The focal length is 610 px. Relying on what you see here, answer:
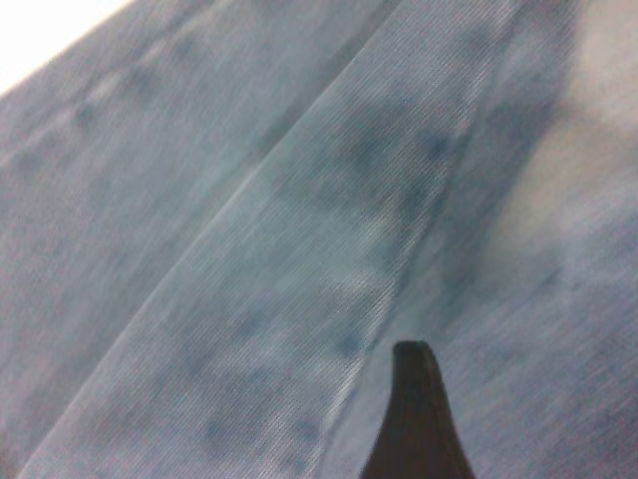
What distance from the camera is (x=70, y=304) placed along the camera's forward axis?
0.181 meters

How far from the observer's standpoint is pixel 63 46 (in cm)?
18.8

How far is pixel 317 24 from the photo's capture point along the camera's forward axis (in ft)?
0.561

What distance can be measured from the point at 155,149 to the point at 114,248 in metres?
0.031

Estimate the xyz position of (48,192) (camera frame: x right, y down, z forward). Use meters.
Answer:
(-0.082, -0.016, 0.183)

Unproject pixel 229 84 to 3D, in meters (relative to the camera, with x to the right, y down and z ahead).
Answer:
(-0.027, -0.046, 0.175)

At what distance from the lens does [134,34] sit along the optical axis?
183 millimetres

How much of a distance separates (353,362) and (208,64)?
0.094 metres

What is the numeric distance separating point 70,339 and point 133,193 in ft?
0.154

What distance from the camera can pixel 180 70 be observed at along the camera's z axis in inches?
7.00

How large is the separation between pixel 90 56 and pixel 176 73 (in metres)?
0.030

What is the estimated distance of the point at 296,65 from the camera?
17.2 centimetres

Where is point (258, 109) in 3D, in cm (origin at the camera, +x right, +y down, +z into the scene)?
(-1.9, -3.9, 17.3)

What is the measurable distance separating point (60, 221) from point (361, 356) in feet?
0.321

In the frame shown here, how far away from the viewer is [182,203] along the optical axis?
0.176 m

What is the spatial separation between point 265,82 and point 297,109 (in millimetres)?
12

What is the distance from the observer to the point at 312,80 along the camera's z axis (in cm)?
17.1

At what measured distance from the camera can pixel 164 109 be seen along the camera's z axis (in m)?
0.178
